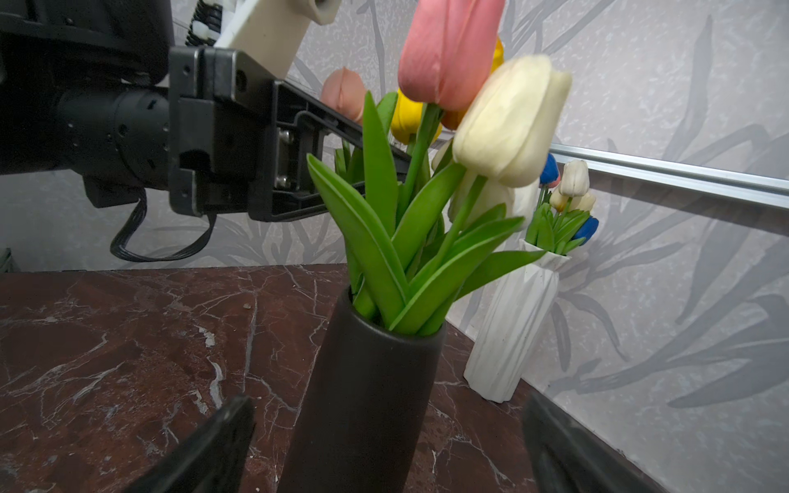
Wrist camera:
Is `depth(the white ribbed vase seen at column 512, row 325) - depth(the black vase seen at column 363, row 406)` positive or negative? Answer: positive
With a depth crop keeping only points closer than some threshold, which of the white ribbed vase seen at column 512, row 325 or the black vase seen at column 363, row 406 could be kept while the other is removed? Answer: the black vase
If the aim is to nudge the black vase seen at column 363, row 406 so it ends up nearer the white ribbed vase seen at column 512, row 325, should the gripper contact the black vase seen at column 363, row 406 on its left or right side from the camera's perspective? Answer: left
If a scanner moves across this frame right to left, which of the black vase seen at column 363, row 406 or the white ribbed vase seen at column 512, row 325 gets scanned earlier? Answer: the white ribbed vase
